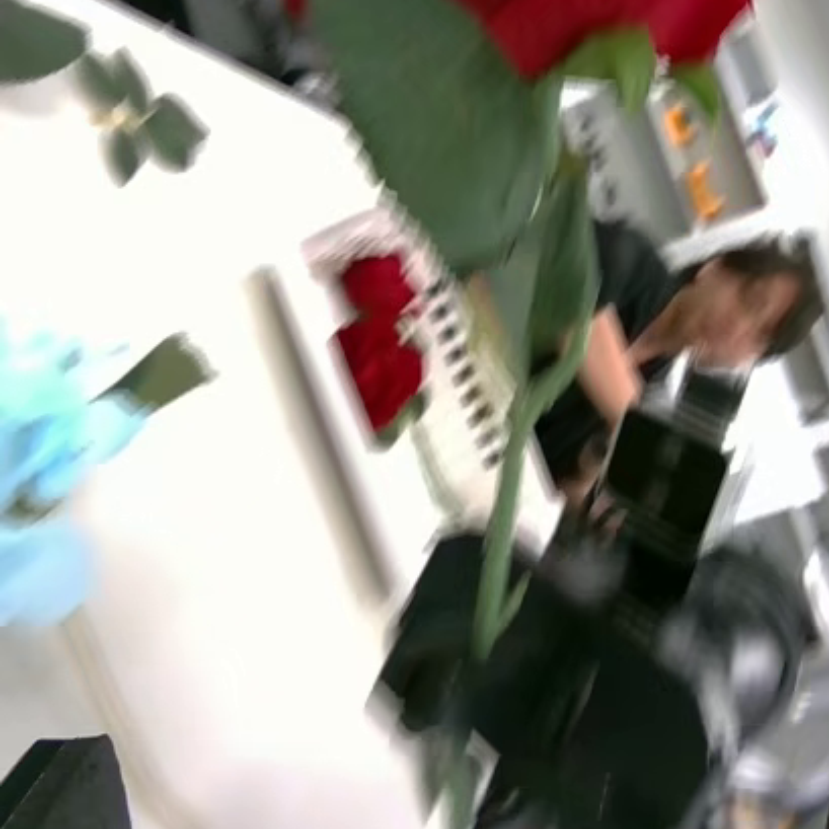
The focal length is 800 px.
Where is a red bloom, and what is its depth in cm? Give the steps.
Position in the image: (386, 378)
Opposite edges: (367, 318), (403, 408)
Size in the image = √((403 − 367)² + (408 − 318)²) = 97 px
True size ≈ 8.5 cm
Distance from the camera = focal length × true size / size in the image = 800 × 8.5 / 97 = 70.1 cm
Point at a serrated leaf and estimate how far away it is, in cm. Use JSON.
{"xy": [171, 130], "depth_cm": 59.6}
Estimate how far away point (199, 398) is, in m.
0.529
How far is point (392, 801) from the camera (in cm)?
58.7
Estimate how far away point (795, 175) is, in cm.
494.1
